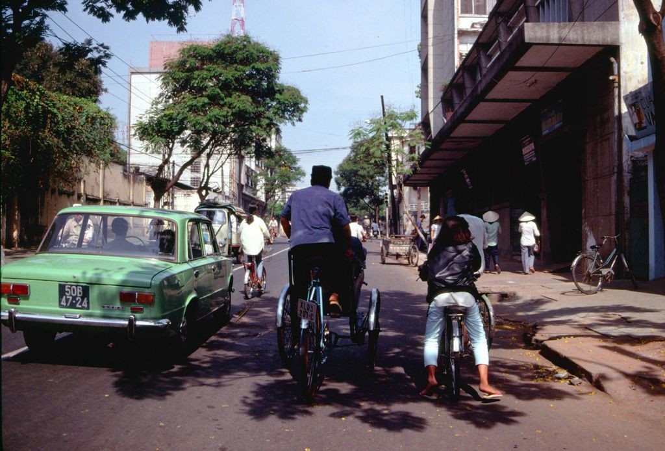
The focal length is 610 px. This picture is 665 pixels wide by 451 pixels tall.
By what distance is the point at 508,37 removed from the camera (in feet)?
70.8

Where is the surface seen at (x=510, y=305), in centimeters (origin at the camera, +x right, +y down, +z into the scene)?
(324, 146, 1108)

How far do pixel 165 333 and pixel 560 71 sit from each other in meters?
13.6

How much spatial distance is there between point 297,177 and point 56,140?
158 ft

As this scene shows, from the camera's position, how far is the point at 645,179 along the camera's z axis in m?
12.8

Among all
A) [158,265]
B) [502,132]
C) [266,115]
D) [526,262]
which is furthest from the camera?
[266,115]

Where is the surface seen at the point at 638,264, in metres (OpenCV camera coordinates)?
(6.59, 0.83, 13.12)

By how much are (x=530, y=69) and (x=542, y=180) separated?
4460mm

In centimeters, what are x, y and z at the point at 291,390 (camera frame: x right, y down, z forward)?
(-36, 145, 536)

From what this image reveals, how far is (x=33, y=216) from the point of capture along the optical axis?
85.1 ft

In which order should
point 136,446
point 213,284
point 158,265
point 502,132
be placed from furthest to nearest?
1. point 502,132
2. point 213,284
3. point 158,265
4. point 136,446

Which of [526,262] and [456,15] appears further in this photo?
[456,15]

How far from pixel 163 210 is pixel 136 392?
2.53 metres

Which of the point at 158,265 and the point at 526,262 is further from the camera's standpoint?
the point at 526,262

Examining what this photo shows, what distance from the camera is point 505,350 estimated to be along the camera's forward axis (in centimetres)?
732

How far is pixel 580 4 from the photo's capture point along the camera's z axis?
1579 centimetres

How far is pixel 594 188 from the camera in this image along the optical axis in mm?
14750

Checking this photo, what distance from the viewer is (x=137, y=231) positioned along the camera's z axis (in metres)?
6.60

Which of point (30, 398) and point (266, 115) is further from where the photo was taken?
point (266, 115)

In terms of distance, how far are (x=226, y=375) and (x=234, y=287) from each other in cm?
805

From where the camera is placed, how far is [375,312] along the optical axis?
5.85 metres

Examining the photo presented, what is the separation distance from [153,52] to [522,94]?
4986cm

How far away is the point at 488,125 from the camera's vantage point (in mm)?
22719
